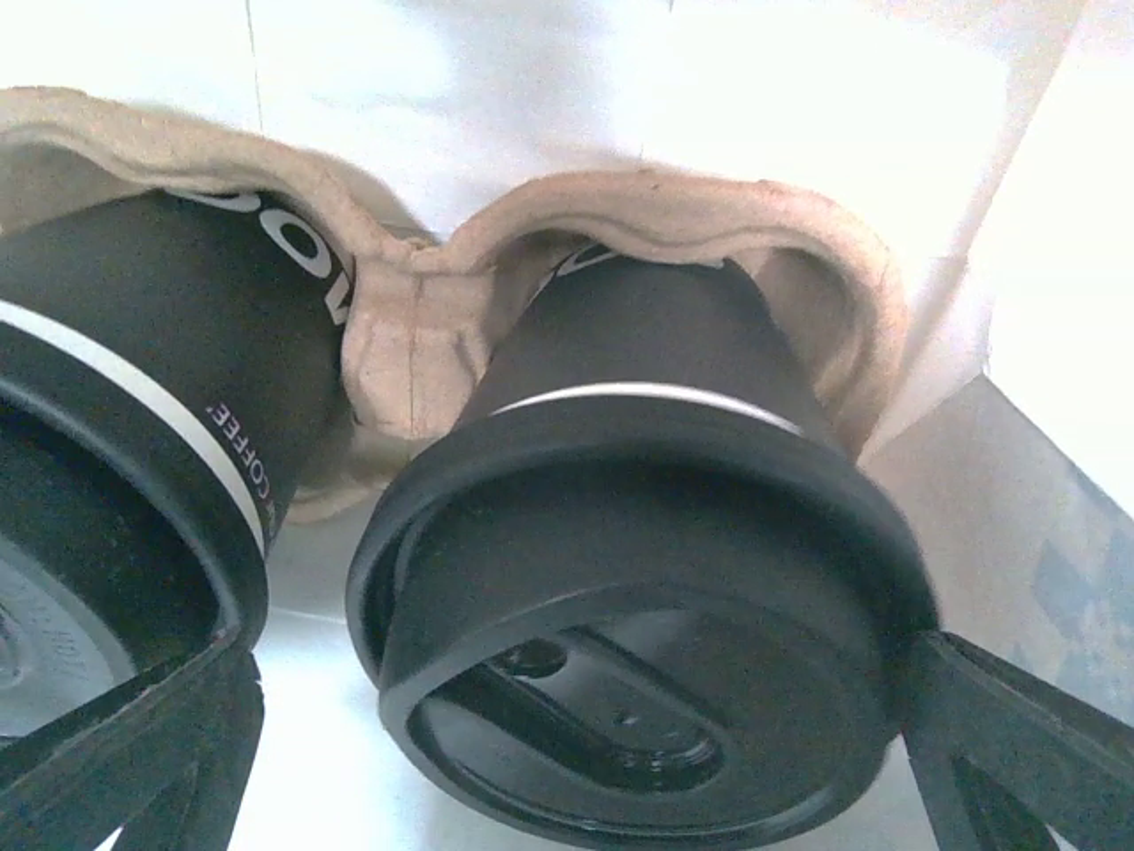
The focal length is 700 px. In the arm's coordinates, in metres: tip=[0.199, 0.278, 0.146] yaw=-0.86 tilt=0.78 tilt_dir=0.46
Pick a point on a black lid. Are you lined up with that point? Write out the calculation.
Black lid: at (670, 568)
Spot straight below the gripper: (579, 669)
Gap right in the image ≈ 0.006 m
Gap up in the image ≈ 0.012 m
Image right, in the arm's axes = (cos(yaw), sin(yaw)) = (cos(-0.86), sin(-0.86)) = (0.652, -0.758)
Image up, in the arm's axes = (-sin(yaw), cos(yaw)) = (0.758, 0.652)
Move = gap right × image right + gap up × image up = 0.006 × (0.652, -0.758) + 0.012 × (0.758, 0.652) = (0.013, 0.003) m
Goal = tip + move = (0.199, 0.278) + (0.013, 0.003) = (0.212, 0.281) m
Length of the move = √(0.013² + 0.003²) = 0.013 m
Lined up (within 0.02 m)? 0.013 < 0.02, so yes
